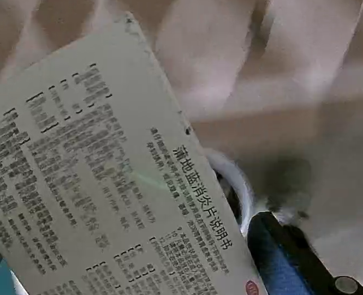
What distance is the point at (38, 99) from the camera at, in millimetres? 85 millimetres
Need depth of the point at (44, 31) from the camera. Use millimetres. 201 millimetres
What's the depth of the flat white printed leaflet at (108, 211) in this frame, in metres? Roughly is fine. 0.09 metres
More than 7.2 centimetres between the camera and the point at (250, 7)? yes
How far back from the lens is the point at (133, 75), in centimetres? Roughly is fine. 9 centimetres
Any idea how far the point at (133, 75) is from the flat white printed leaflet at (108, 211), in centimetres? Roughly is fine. 4 centimetres
